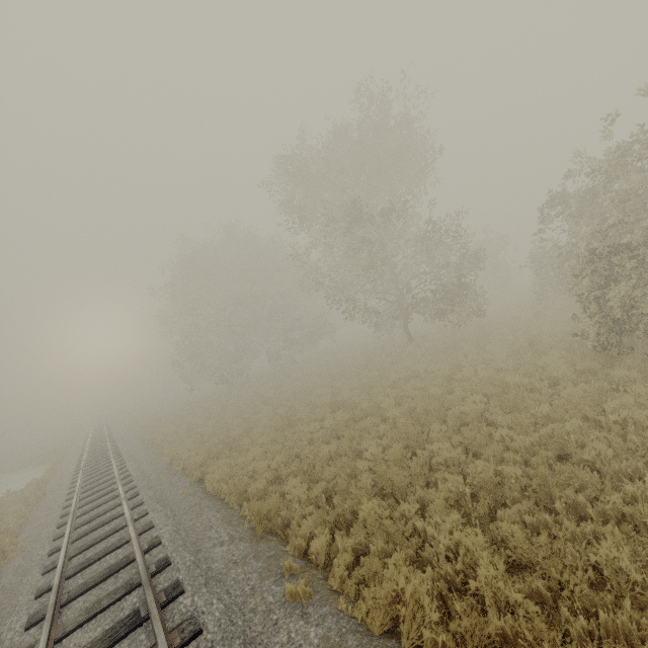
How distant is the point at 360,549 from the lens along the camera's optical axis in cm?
608

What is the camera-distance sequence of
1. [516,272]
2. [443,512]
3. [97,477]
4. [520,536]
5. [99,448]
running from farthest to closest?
[516,272]
[99,448]
[97,477]
[443,512]
[520,536]

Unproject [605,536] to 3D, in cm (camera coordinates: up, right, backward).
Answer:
(-288, 383, -440)

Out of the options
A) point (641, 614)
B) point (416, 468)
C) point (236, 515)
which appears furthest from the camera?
point (236, 515)

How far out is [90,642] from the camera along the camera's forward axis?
524cm

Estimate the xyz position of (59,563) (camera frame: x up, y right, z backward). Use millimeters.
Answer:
(-5907, -6531, -7992)

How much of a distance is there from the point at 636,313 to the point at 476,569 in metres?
8.71

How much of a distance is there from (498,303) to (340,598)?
29433 mm

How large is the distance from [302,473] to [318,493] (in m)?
1.27

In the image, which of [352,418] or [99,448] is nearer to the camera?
[352,418]

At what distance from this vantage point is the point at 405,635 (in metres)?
3.98

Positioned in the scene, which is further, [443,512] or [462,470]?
[462,470]

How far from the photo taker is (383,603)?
4246mm

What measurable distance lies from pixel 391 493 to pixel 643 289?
29.7 feet

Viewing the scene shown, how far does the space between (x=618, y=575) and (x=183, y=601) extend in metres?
6.38

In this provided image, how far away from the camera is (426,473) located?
7.03m

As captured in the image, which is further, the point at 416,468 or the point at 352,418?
the point at 352,418

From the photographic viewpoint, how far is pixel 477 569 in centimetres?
429

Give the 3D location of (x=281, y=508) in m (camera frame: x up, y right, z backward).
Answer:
(-4.52, -1.03, -7.92)

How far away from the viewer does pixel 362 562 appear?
560 centimetres

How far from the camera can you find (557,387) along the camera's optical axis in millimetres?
8750
